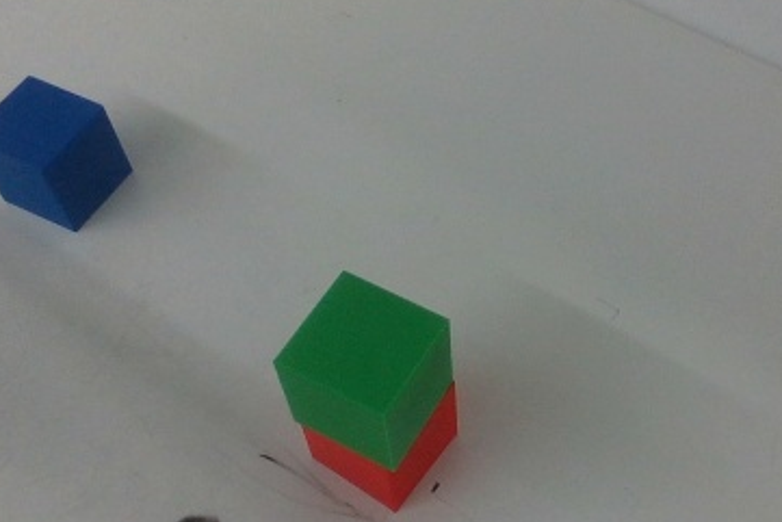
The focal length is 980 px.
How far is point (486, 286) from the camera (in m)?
0.526
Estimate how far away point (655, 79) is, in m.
0.617
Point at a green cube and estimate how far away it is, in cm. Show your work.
Position in the image: (365, 356)
Opposite edges: (297, 332), (435, 403)
Apparent span = √((435 - 297)² + (403 - 332)²) = 155 px
True span ≈ 6.6 cm
Depth = focal length × true span / apparent span = 980 × 6.6 / 155 = 41.7 cm
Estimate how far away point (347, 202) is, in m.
0.561
